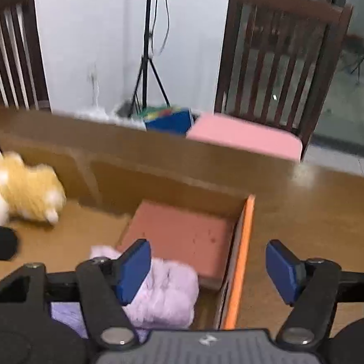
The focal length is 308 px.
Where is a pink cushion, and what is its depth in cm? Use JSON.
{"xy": [246, 136], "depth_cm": 100.3}
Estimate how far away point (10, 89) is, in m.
0.81
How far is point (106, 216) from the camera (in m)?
0.33
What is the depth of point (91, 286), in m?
0.08
